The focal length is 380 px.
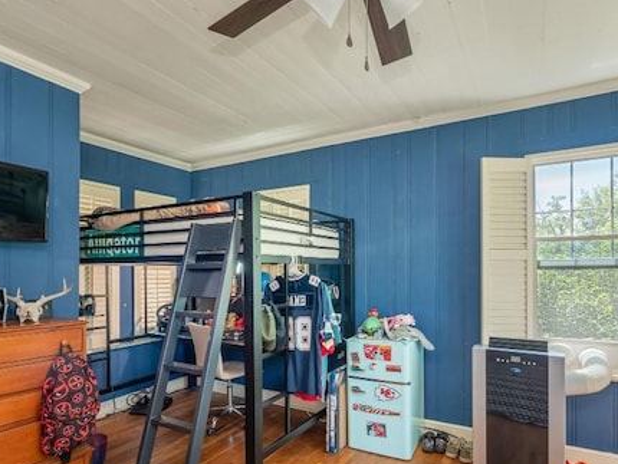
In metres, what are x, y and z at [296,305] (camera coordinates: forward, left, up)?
(3.07, 0.10, -0.61)

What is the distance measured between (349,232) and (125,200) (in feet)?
7.72

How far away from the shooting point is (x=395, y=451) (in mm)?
2759

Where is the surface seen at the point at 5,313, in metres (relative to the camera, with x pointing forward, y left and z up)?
(2.05, 1.70, -0.47)

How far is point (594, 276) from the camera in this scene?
2.85 metres

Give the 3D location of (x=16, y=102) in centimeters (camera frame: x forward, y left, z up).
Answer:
(241, 180, 78)

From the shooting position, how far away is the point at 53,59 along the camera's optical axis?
2.48 m

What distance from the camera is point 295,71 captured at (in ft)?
8.81

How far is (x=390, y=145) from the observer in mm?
3657

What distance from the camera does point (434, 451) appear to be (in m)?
2.85

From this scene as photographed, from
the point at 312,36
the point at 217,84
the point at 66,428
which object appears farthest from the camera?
the point at 217,84

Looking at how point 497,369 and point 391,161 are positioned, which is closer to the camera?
point 497,369

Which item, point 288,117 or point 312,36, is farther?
point 288,117

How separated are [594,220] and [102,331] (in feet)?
14.2

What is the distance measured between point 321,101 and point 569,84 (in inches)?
69.8

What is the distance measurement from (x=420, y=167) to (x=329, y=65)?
4.33 feet

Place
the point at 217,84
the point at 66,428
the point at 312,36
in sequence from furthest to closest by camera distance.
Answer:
the point at 217,84 → the point at 312,36 → the point at 66,428

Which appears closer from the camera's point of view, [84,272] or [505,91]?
[505,91]

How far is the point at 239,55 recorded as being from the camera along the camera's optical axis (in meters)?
2.48

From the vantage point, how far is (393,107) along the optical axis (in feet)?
10.8

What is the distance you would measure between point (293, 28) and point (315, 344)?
6.88ft

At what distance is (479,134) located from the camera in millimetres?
3309

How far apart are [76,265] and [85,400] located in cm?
105
